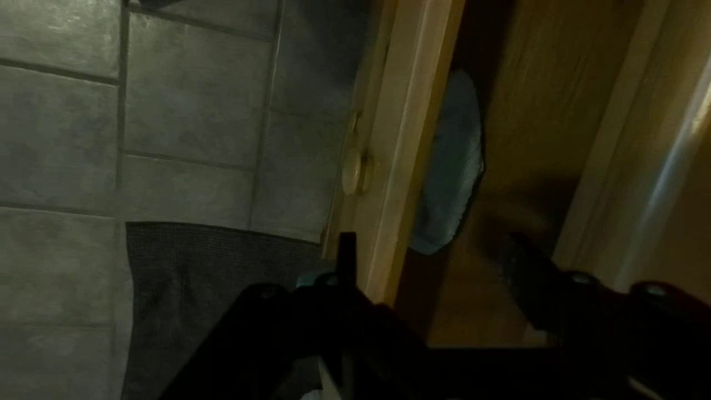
depth order point (245, 140) vs the pulled-out top drawer at (533, 111) - farther: point (245, 140)
depth of point (308, 96): 1012 mm
3D distance between the pulled-out top drawer at (533, 111) and point (24, 375): 1383 mm
lens-to-point (635, 211) distance: 230 mm
d(point (308, 96), point (22, 210)): 728 mm
point (635, 211) → point (245, 140) length: 916 mm
